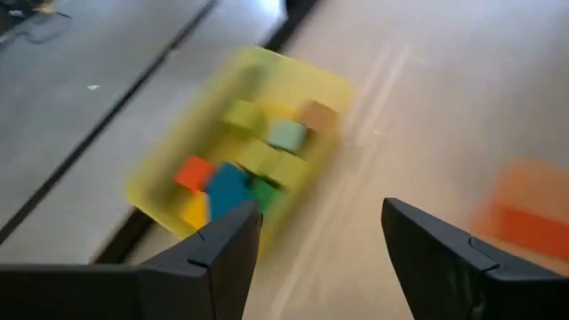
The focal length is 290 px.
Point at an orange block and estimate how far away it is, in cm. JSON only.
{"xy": [196, 172], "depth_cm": 27.0}
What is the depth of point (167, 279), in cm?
4.7
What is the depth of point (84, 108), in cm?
145.9
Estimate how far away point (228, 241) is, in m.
0.072
